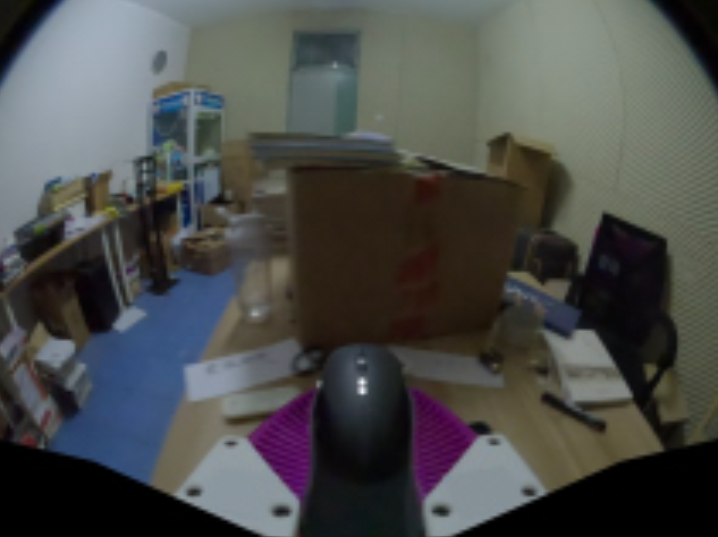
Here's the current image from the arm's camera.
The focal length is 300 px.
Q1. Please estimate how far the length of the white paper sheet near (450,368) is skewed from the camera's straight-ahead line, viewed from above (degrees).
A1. 77

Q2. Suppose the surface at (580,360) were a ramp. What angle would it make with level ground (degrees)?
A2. 1

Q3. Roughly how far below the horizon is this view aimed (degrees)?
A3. 23

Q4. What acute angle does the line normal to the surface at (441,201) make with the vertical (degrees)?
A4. 89

